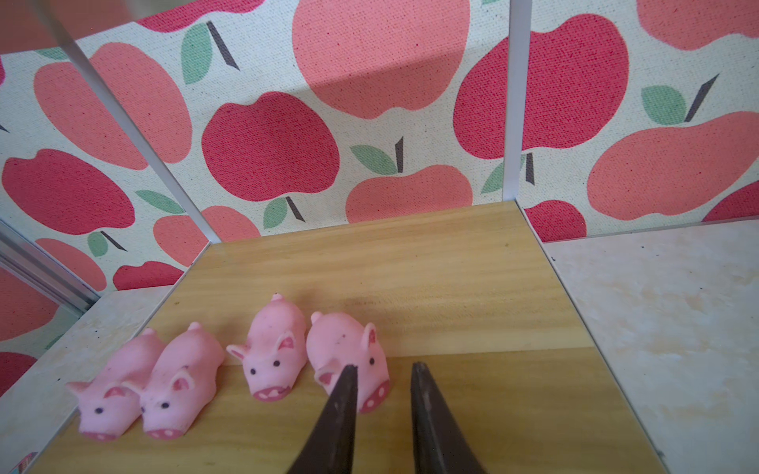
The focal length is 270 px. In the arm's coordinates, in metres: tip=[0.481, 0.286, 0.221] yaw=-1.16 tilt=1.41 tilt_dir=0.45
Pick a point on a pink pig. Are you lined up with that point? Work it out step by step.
Pink pig: at (341, 343)
Spot straight below the gripper: (401, 423)
Error right in the image ≈ -0.020 m
Error up in the image ≈ 0.023 m
Image right, in the arm's axes = (cos(yaw), sin(yaw)) = (cos(-1.16), sin(-1.16)) = (0.399, -0.917)
Image up, in the arm's axes = (-sin(yaw), cos(yaw)) = (0.917, 0.399)
Move = error right × image right + error up × image up = -0.020 × (0.399, -0.917) + 0.023 × (0.917, 0.399) = (0.013, 0.028) m
New position = tip + move = (0.481, 0.286) + (0.013, 0.028) = (0.494, 0.314) m
Distance to move = √(0.013² + 0.028²) = 0.031 m
Lined up (within 0.02 m)? 0.031 ≥ 0.02, so no
